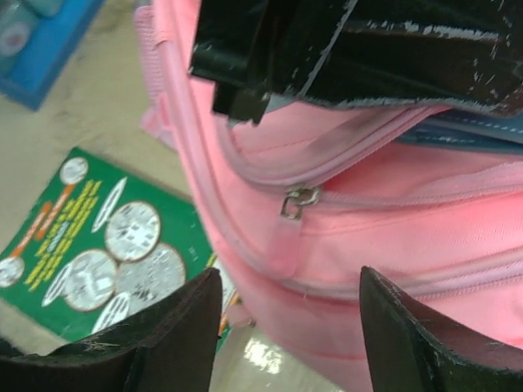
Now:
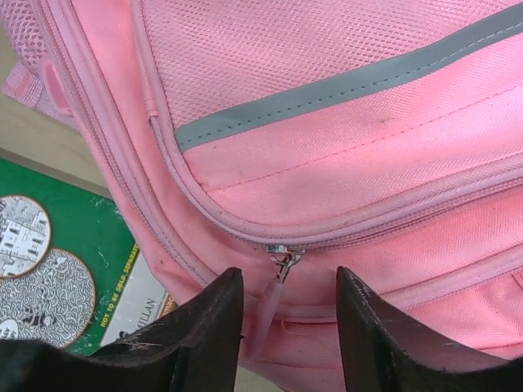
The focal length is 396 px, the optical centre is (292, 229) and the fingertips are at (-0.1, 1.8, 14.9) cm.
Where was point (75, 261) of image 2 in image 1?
[173, 253]
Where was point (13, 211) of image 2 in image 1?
[136, 213]
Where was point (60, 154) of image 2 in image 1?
[171, 174]
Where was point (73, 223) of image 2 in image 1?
[175, 225]
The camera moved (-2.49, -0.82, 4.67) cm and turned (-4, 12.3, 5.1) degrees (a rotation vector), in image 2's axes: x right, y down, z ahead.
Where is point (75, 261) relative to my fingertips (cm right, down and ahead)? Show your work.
Match in image 1: (173, 253)
Lens distortion: small
Without the rotation = (173, 253) rotated by (4, -12.3, -5.1) degrees = (75, 242)
Disparity in y = 242 - 261 = -19 px
Pixels from centre = 242 - 229 = 13 px
Depth = (focal length * move down - pixels from centre * move ahead) / disparity = (396 * (-0.82) - 13 * 4.67) / (-19) = (-324.72 - 60.71) / (-19) = -385.43 / (-19) = 20.3 cm
Right of the camera ≈ -11.3 cm
Down from the camera ≈ 1.6 cm
From the fingertips = (right, down, depth) - fingertips = (-11.3, 1.6, 20.3) - (-0.1, 1.8, 14.9) = (-11.2, -0.2, 5.4) cm
Between the fingers? no
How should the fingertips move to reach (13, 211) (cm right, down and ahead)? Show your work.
Match in image 1: (136, 213)
Lens distortion: small, but the point shifts too little to triangulate reliably
Estimated depth ≈ 21.2 cm
Right of the camera ≈ -15.2 cm
Down from the camera ≈ -1.0 cm
From the fingertips = (right, down, depth) - fingertips = (-15.2, -1.0, 21.2) - (-0.1, 1.8, 14.9) = (-15.1, -2.8, 6.3) cm
Between the fingers? no
